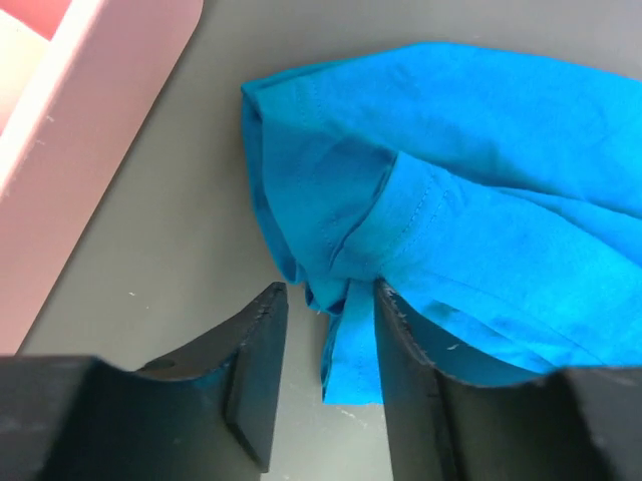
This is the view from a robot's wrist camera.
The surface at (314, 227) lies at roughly 152 millimetres from the camera.
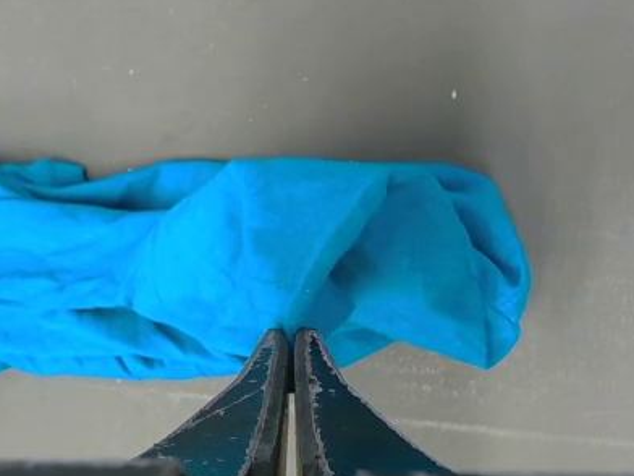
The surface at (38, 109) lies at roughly 348 millimetres from the camera.
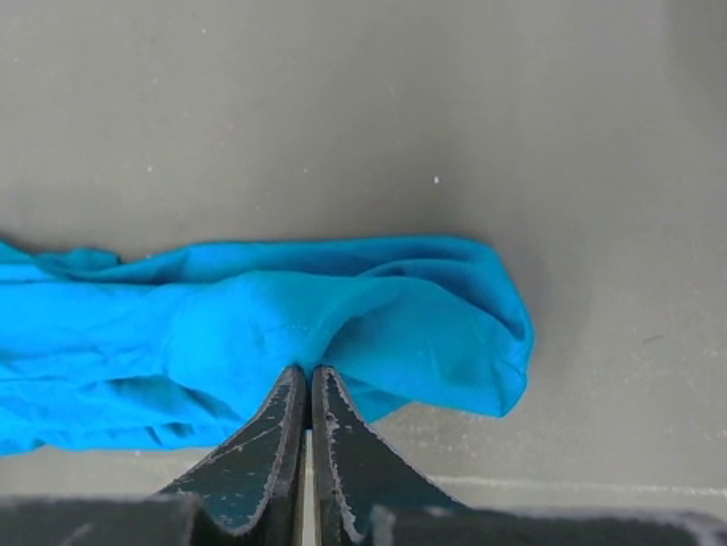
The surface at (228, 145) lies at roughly 331 millimetres from the camera.
